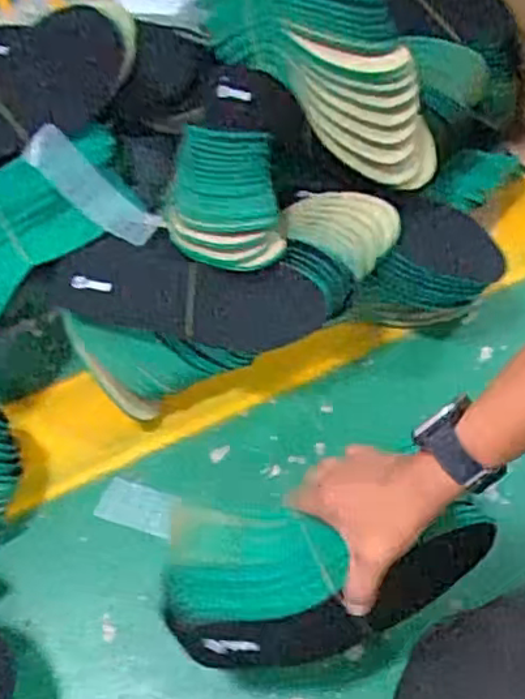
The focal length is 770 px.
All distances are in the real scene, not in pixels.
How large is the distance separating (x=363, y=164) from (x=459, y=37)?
0.637ft

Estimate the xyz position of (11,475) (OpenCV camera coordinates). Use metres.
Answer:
(-0.235, 0.120, 0.734)

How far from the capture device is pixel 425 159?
762 millimetres

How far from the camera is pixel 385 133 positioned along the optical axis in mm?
771

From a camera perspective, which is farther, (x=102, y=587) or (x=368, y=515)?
(x=102, y=587)

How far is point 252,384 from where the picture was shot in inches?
32.15

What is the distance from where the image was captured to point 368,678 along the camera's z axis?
24.74 inches

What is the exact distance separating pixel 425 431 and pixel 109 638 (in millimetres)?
369

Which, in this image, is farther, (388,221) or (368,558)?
(388,221)

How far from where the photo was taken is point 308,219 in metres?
0.803

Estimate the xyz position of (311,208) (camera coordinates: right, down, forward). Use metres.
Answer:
(0.052, -0.141, 0.814)

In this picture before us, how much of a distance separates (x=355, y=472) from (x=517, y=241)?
0.446 meters

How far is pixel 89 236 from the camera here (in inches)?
32.64

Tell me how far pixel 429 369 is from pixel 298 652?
35.3 centimetres

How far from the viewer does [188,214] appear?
80.5 centimetres

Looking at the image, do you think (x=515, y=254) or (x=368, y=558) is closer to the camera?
(x=368, y=558)

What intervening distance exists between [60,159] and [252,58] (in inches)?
8.72

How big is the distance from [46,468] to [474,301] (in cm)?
48.4

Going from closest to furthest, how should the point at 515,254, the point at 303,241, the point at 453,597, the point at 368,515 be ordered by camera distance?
the point at 368,515
the point at 453,597
the point at 303,241
the point at 515,254

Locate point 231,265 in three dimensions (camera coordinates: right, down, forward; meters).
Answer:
(-0.028, -0.077, 0.758)

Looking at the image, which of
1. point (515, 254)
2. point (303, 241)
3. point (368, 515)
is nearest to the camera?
point (368, 515)

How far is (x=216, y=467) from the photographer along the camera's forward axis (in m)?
0.779

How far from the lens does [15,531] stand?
0.737 meters
